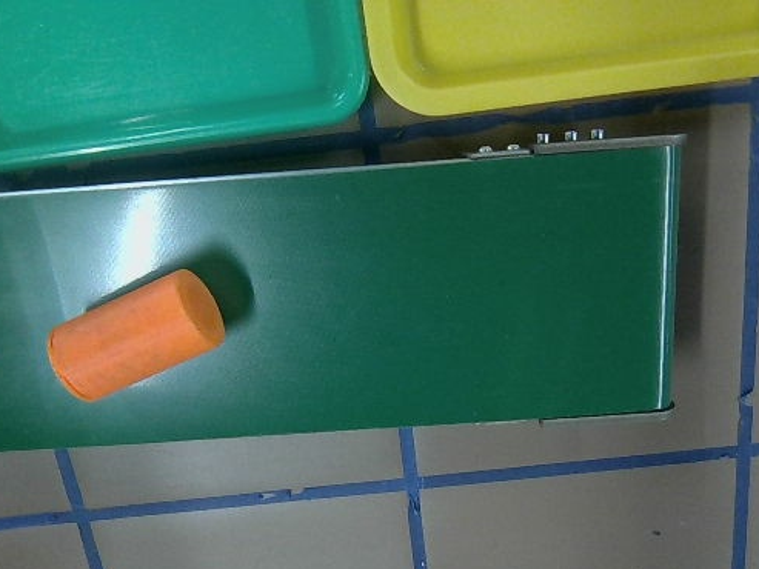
the orange cylinder span across (metres): 0.044
the orange cylinder depth estimate (metres): 0.378
the orange cylinder end-to-end length (metres): 0.093
